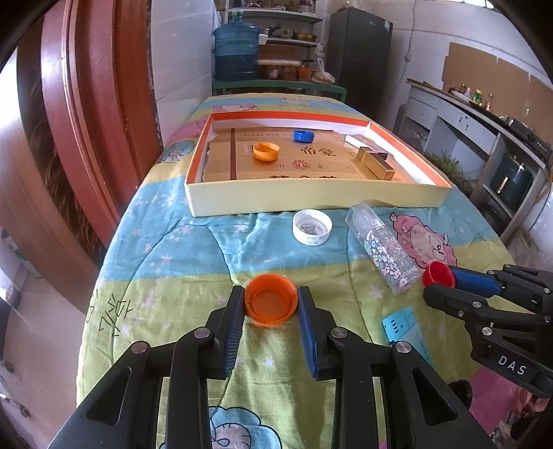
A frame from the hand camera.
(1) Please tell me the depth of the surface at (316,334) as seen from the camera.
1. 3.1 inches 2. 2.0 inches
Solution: 1. 3.1 inches
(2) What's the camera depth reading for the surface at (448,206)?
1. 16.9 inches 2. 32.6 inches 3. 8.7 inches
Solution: 3. 8.7 inches
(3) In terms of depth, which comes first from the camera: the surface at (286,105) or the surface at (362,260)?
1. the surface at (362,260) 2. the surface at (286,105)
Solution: 1. the surface at (362,260)
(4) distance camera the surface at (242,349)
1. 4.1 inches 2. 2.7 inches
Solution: 1. 4.1 inches
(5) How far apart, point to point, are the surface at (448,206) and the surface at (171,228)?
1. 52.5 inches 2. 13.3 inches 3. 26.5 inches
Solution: 2. 13.3 inches
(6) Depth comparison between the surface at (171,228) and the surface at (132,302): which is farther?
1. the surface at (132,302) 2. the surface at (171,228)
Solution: 2. the surface at (171,228)
